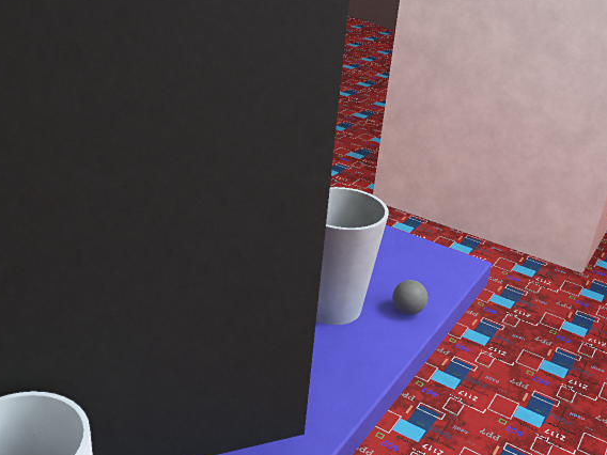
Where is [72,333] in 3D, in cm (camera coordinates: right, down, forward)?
(-12.9, 5.9, 40.1)

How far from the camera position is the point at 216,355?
1.463 ft

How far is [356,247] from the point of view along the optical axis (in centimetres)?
57.9

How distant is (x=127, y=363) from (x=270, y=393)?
10.4cm

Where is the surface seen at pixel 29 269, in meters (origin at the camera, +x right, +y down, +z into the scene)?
(-0.142, 0.022, 0.372)

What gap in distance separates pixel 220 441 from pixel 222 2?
0.29 m

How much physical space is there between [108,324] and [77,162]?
10.1 centimetres

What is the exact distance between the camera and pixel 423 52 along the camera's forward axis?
6.305ft

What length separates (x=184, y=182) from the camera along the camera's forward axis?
14.94 inches

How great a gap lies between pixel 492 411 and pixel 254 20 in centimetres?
124.2

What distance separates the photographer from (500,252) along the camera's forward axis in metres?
1.99

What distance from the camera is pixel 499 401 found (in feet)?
4.77

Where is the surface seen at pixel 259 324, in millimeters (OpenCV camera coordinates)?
(-28, 60, 446)

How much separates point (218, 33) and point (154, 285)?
0.15m

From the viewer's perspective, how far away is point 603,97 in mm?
1714

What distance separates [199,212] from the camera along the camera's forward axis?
1.285ft

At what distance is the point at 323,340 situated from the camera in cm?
60.8

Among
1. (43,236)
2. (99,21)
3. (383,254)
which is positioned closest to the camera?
(99,21)

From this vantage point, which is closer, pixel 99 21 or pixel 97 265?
pixel 99 21

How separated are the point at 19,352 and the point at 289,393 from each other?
178 mm

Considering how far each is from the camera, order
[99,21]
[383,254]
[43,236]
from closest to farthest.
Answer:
[99,21]
[43,236]
[383,254]

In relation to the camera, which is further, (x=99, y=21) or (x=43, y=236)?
(x=43, y=236)

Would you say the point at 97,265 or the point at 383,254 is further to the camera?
the point at 383,254
